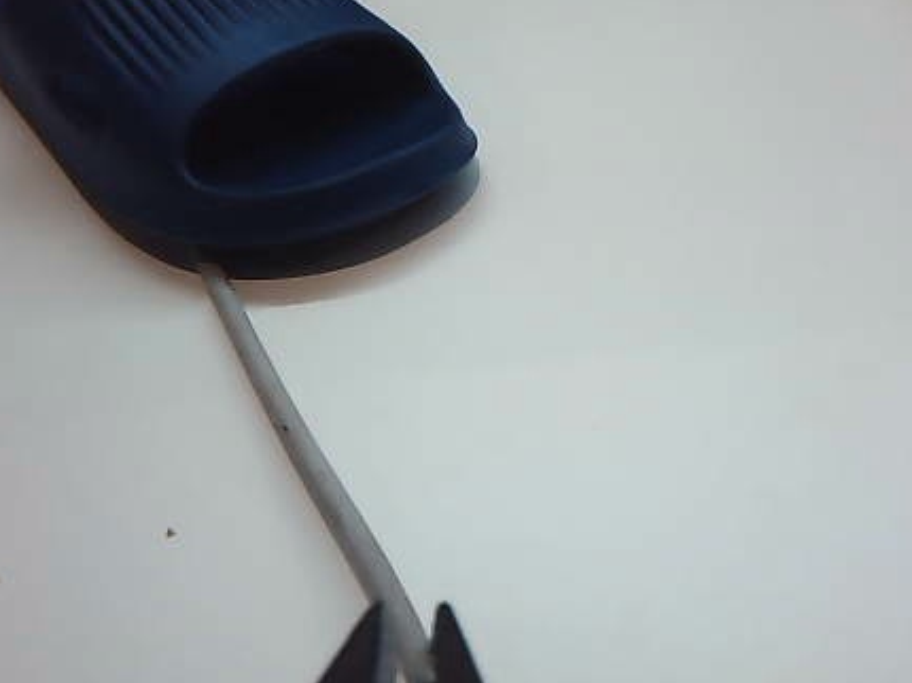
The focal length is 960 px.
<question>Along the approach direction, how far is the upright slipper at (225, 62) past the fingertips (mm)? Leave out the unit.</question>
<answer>229</answer>
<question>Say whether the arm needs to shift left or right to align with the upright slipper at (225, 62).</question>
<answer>left</answer>
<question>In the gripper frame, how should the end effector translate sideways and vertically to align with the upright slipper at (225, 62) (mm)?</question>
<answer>left: 84; down: 31</answer>
